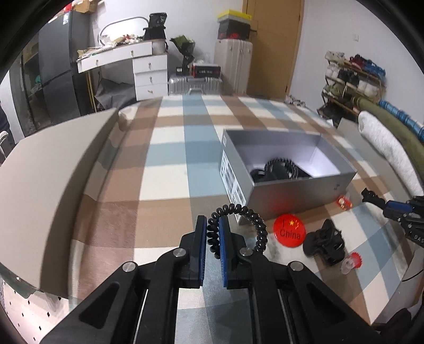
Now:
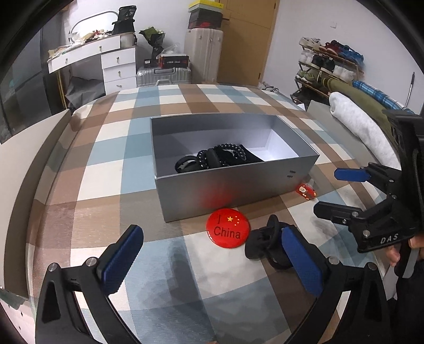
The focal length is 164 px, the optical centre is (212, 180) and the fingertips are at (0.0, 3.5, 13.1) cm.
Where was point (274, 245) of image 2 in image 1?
[330, 242]
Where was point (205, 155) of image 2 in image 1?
[270, 167]
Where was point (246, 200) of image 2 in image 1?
[301, 208]
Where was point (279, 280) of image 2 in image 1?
[329, 273]
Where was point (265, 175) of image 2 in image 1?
[318, 188]
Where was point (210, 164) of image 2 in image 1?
[279, 176]
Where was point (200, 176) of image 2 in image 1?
[276, 186]
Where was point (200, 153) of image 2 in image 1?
[266, 165]
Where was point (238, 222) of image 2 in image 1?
[298, 226]
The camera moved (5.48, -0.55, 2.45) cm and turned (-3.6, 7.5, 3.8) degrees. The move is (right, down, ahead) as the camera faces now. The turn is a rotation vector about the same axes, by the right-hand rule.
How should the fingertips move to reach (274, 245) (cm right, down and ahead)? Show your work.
Same point in image 1: (330, 242)
Lens distortion: too large to triangulate
Depth ≈ 12.1 cm
Right of the camera ≈ 5.1 cm
Down from the camera ≈ 5.3 cm
Offset = (right, down, depth) − fingertips = (5.1, 5.3, 12.1) − (0.0, 3.5, 13.1) = (5.1, 1.8, -1.0) cm
Is that point where the fingertips would close? no
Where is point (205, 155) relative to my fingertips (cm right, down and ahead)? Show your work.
Same point in image 1: (270, 167)
Lens distortion: too large to triangulate
Depth ≈ 17.2 cm
Right of the camera = (x − centre x) × depth ÷ focal length = (205 − 212) × 17.2 ÷ 164 = -0.7 cm
Down from the camera = (y − centre y) × depth ÷ focal length = (155 − 180) × 17.2 ÷ 164 = -2.6 cm
Offset = (right, down, depth) − fingertips = (-0.7, -2.6, 17.2) − (0.0, 3.5, 13.1) = (-0.7, -6.1, 4.1) cm
Is that point where the fingertips would close? no
